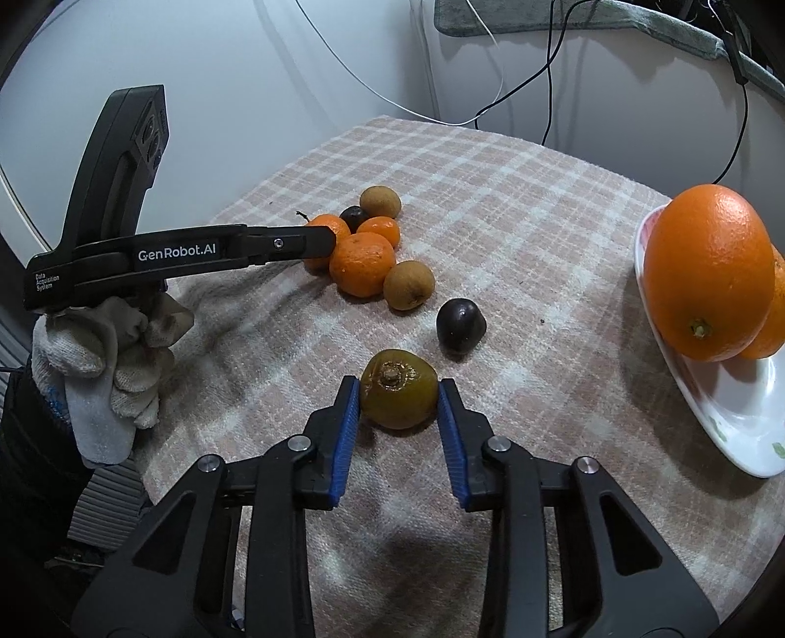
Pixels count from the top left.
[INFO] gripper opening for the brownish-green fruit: 1 in.
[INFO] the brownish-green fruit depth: 4 in.
